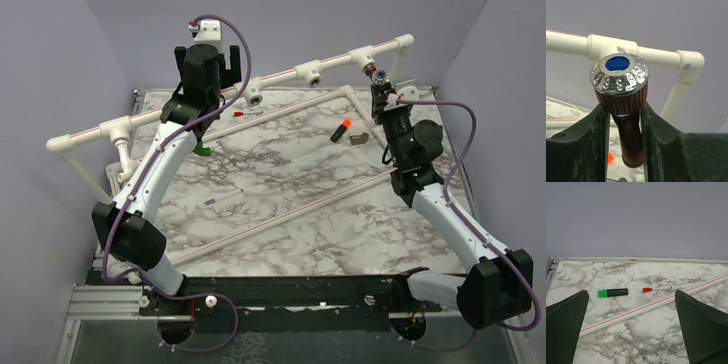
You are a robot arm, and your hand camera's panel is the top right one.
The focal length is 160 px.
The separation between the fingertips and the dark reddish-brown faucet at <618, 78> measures 0.051 m.
